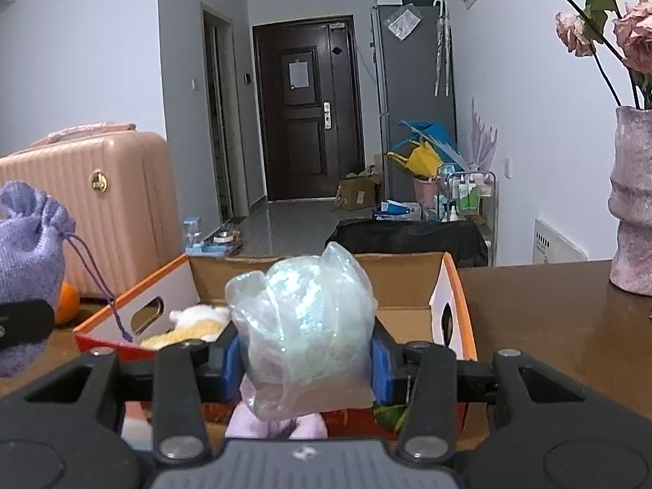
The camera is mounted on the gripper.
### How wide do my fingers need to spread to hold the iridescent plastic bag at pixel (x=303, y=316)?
1.5in

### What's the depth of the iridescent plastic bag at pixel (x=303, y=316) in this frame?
4.5in

